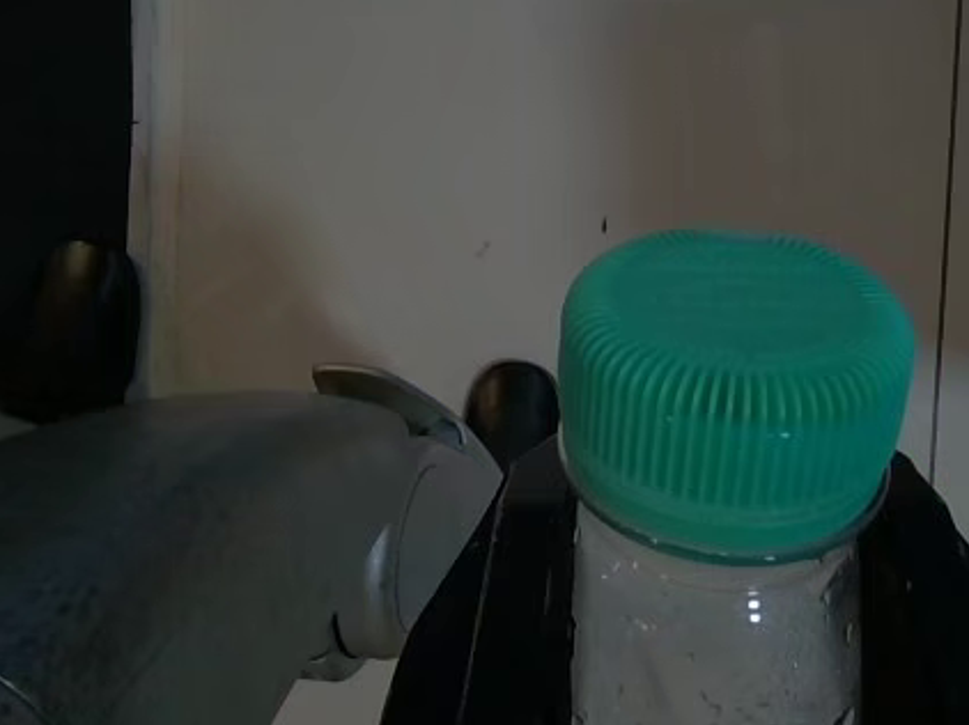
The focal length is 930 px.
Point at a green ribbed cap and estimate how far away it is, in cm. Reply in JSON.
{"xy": [735, 365], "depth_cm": 6.6}
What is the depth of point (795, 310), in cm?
7.3
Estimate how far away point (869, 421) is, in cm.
6.9
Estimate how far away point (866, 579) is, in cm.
8.2
